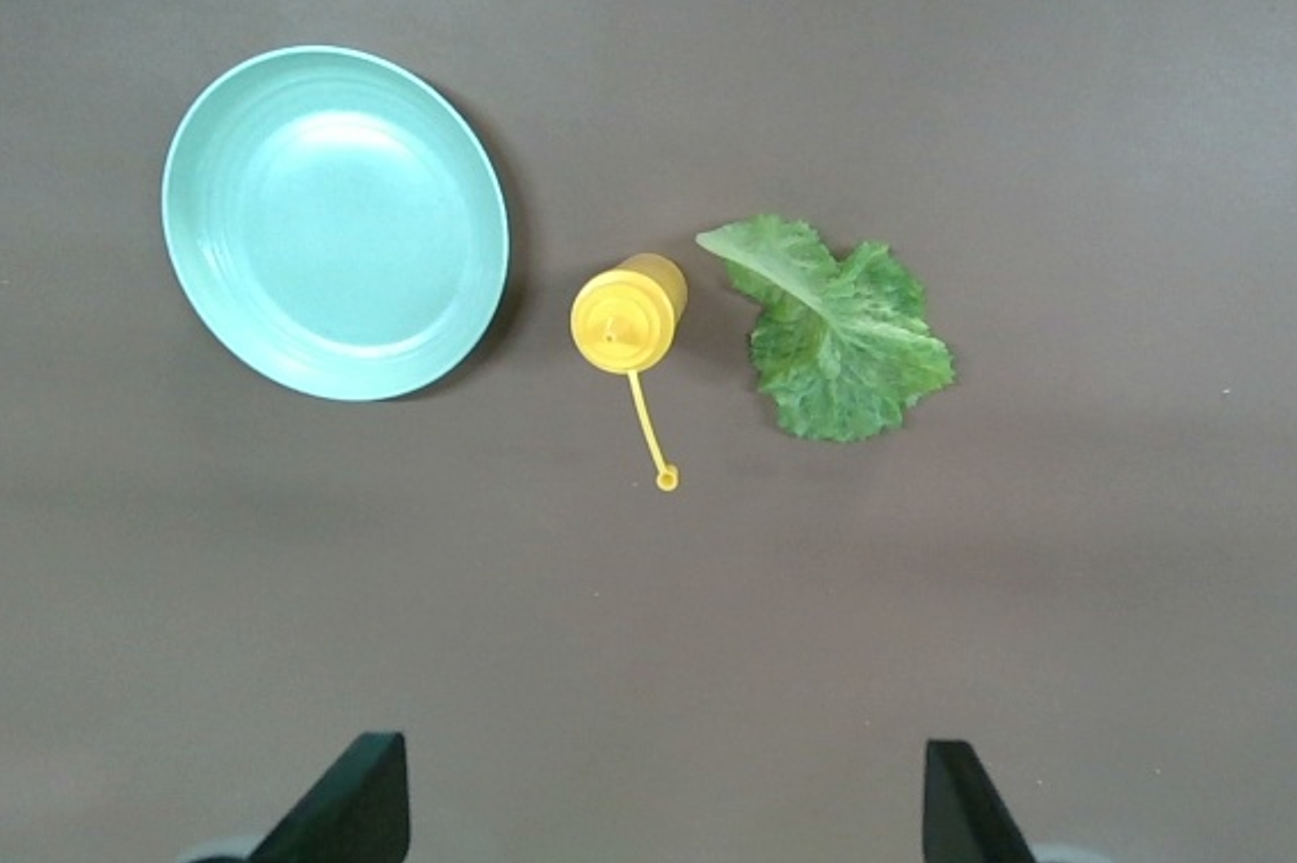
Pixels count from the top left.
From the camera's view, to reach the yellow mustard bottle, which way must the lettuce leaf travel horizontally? Left.
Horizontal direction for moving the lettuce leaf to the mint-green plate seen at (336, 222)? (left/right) Left.
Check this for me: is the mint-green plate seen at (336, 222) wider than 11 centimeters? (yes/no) Yes.
